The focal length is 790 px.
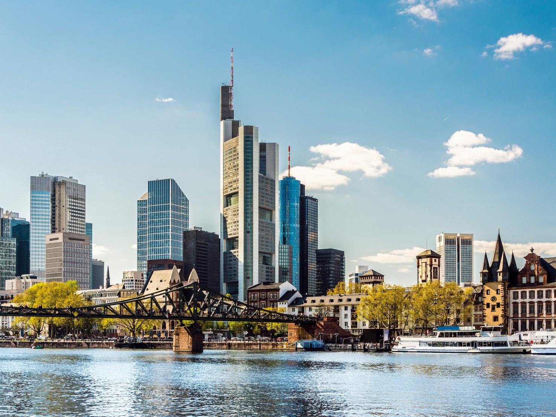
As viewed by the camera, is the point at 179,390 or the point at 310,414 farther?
the point at 179,390

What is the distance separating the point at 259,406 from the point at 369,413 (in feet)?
29.7

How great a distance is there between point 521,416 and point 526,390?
17.6 metres

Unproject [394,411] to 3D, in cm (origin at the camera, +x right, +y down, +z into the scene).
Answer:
(803, 1406, 5451)

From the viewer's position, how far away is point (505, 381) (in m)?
77.3

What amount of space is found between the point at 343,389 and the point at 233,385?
1097cm

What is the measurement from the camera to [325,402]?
199 feet

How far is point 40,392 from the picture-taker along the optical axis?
2721 inches

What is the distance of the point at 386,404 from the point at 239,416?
12098mm

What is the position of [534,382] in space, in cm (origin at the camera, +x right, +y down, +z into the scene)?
(2440, 1660, 7491)

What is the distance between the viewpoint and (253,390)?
70.9 metres

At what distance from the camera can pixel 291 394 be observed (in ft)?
219

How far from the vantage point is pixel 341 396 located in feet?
214

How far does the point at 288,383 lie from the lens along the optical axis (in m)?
78.0

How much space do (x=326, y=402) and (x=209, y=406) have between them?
9037mm

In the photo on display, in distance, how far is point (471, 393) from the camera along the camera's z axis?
66538mm

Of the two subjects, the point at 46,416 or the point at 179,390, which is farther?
the point at 179,390

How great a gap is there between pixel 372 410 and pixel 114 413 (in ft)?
58.4

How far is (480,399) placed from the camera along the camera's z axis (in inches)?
2444

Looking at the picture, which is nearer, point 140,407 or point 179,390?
point 140,407

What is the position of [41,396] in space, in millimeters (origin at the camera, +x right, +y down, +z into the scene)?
(-19436, 15505, 65478)
